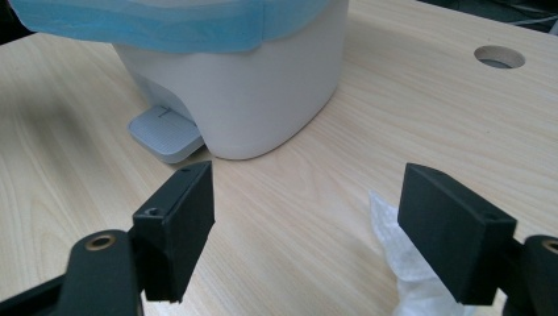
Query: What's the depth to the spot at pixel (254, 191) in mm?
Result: 227 mm
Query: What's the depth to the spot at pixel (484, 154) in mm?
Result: 233 mm
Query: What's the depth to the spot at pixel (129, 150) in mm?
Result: 268 mm
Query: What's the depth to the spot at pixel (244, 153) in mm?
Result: 238 mm
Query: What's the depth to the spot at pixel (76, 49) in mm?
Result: 409 mm
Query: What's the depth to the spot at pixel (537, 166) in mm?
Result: 221 mm
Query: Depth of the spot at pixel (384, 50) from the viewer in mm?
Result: 345 mm
